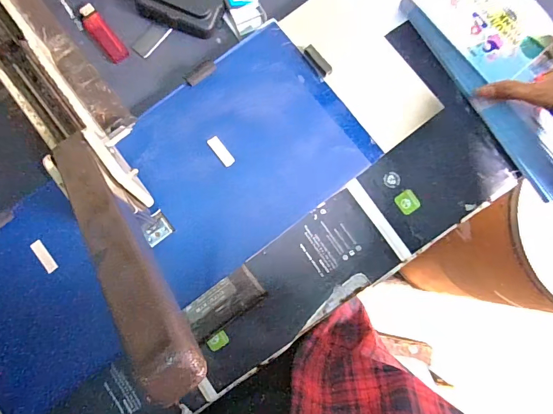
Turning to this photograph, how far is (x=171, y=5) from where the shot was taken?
1.474 feet

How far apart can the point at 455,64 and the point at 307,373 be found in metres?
0.406

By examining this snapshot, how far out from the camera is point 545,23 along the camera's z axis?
0.499 m

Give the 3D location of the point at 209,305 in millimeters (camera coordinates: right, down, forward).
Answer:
(-77, 110, 405)

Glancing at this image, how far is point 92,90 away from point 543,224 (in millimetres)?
760

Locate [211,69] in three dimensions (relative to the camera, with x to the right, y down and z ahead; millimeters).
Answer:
(-82, -167, 447)

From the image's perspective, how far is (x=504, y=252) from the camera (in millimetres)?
812

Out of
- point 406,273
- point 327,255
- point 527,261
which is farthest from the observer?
point 406,273

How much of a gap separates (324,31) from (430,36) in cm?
13.0

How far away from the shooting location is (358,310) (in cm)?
56.3

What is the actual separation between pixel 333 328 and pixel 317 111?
0.281m

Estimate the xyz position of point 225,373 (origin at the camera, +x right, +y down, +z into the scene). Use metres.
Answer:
(-0.062, 0.194, 0.423)

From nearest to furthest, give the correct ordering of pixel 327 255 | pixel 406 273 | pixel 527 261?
1. pixel 327 255
2. pixel 527 261
3. pixel 406 273

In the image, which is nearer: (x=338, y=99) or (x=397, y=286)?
(x=338, y=99)

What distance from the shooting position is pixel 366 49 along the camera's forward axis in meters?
0.470

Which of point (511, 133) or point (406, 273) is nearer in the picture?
point (511, 133)

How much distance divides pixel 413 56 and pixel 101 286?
1.626 ft

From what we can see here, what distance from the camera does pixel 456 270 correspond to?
0.998m

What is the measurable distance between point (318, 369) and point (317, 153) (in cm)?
25.5

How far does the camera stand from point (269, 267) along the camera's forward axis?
0.444 metres

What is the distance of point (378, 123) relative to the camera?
0.457 metres

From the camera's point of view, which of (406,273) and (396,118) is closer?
(396,118)

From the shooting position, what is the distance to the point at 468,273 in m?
0.961
